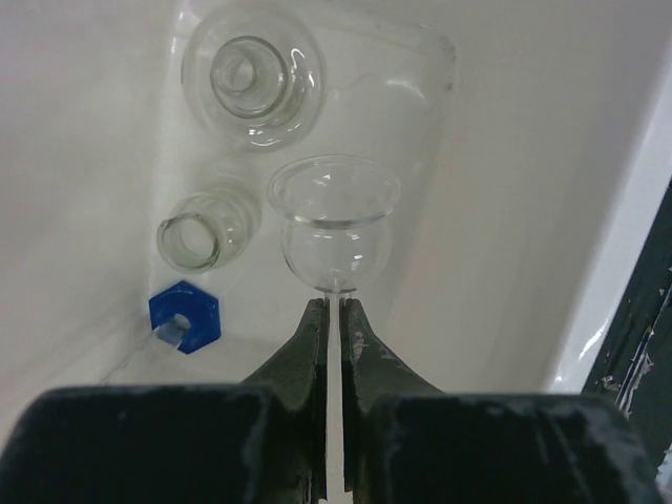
Of pixel column 151, row 101 and pixel column 354, row 342, nearest the camera position is pixel column 354, row 342.
Of pixel column 67, row 485 and pixel column 63, row 332, nearest the camera position is pixel column 67, row 485.
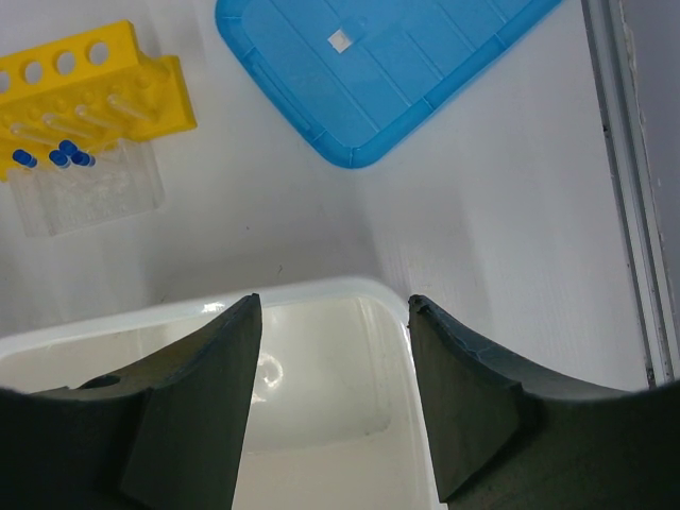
Of pixel column 413, row 345 and pixel column 216, row 96, nearest the camera position is pixel column 413, row 345.
Of pixel column 100, row 295 and pixel column 494, row 409, nearest the camera position is pixel column 494, row 409.
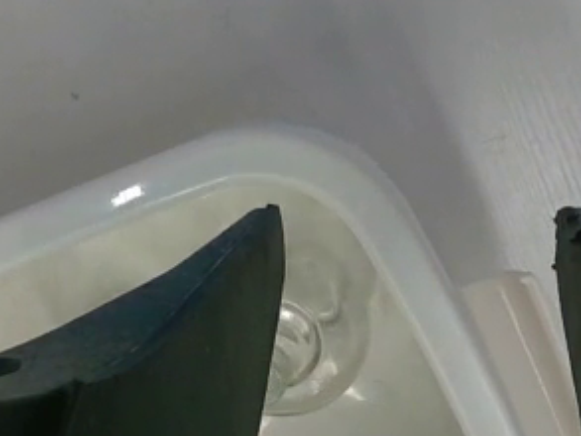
Of pixel column 213, row 86 and pixel column 476, row 401, nearest the camera position is pixel column 476, row 401.
Of pixel column 199, row 385 and pixel column 413, row 86, nearest the camera position is pixel column 199, row 385.
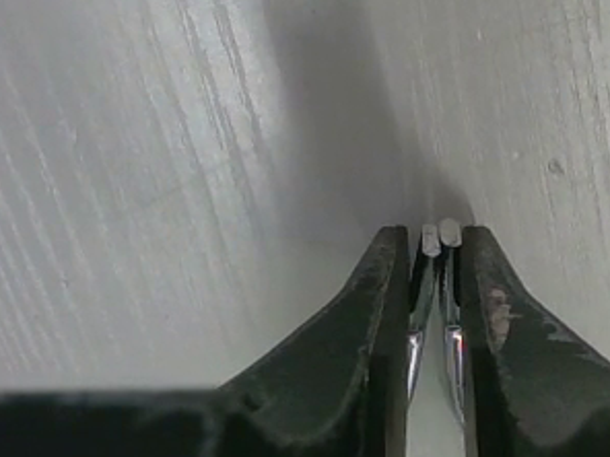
Of pixel column 485, row 194 and pixel column 295, row 353, nearest the camera position is pixel column 295, row 353.
Of pixel column 36, row 112 and pixel column 475, row 332, nearest the camera position is pixel column 475, row 332.
